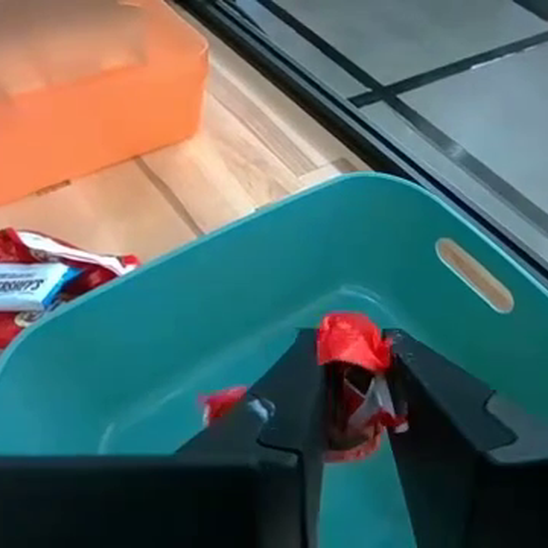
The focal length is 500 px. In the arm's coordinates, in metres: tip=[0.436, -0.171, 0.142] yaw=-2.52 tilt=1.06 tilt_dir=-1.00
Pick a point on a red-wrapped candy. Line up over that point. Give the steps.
Red-wrapped candy: pixel (352, 353)
Spot straight below the gripper: (365, 354)
Offset right in the picture ≈ -0.005 m
Offset up in the picture ≈ -0.007 m
Picture right, in the arm's axes = (cos(yaw), sin(yaw)) = (cos(-2.52), sin(-2.52)) = (-0.813, -0.582)
Picture up, in the arm's axes = (-sin(yaw), cos(yaw)) = (0.582, -0.813)
Move = offset right × picture right + offset up × picture up = -0.005 × (-0.813, -0.582) + (-0.007) × (0.582, -0.813) = (0.000, 0.009) m
Target = tip + move = (0.436, -0.171) + (0.000, 0.009) = (0.436, -0.162) m
Length of the move = √(0.000² + 0.009²) = 0.009 m
Already lined up (within 0.02 m)? 0.009 < 0.02, so yes
